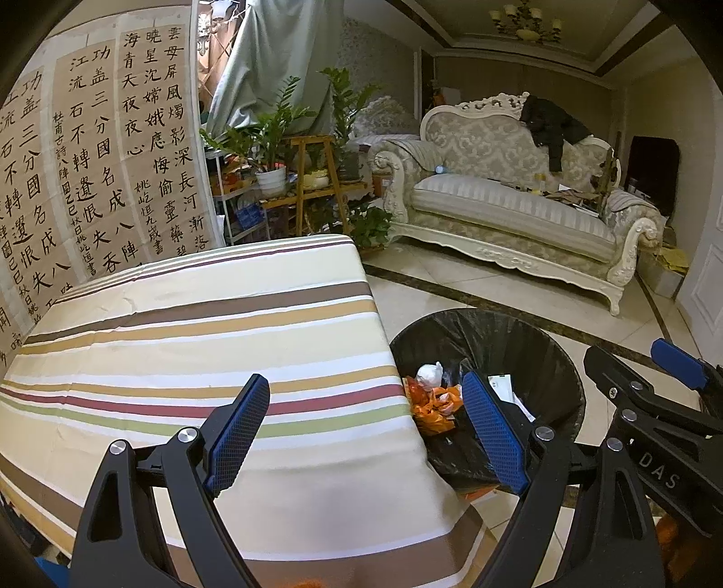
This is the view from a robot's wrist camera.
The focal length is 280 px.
Q1. What is the depth value of the striped-cloth table at column 181, row 326?
A: 82.1 centimetres B: 16.5 centimetres C: 48.1 centimetres D: 28.2 centimetres
A1. D

Q2. What's the camera depth reading for the spot at column 299, row 347?
A: 25.7 centimetres B: 119.3 centimetres C: 55.3 centimetres
A2. A

Q3. ok so the spot at column 490, row 344 and the spot at column 323, row 123, which one is further away from the camera in this shot
A: the spot at column 323, row 123 B: the spot at column 490, row 344
A3. A

Q4. What's the length of the vector from the spot at column 323, row 123 to the striped-cloth table at column 181, row 326?
A: 250.6 centimetres B: 166.7 centimetres C: 376.9 centimetres
A4. B

